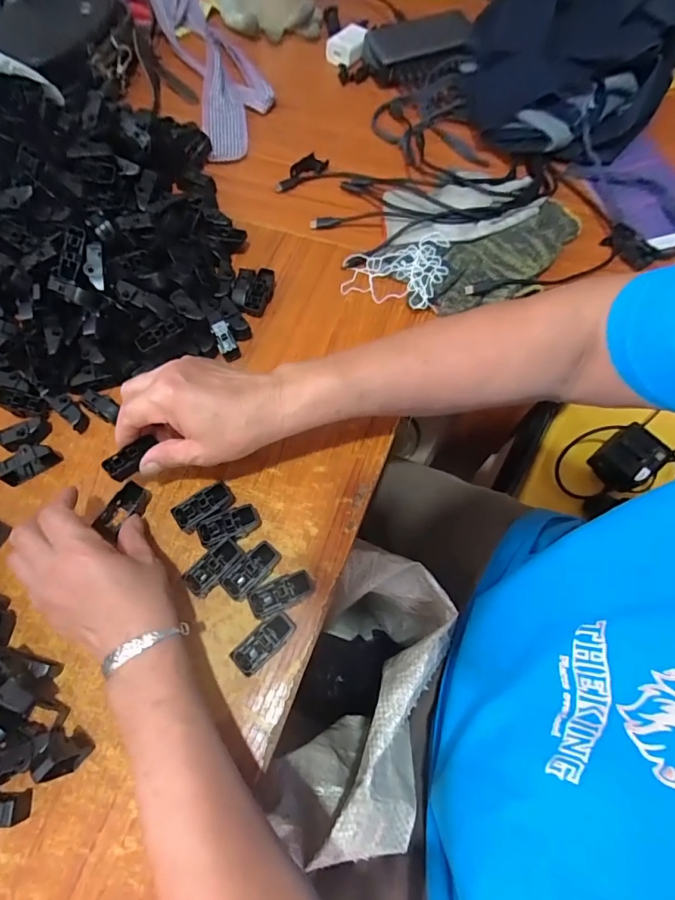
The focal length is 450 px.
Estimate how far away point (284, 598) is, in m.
0.339
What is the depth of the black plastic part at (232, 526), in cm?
36.9
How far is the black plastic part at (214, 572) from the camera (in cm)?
35.8
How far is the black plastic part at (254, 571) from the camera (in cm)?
35.5
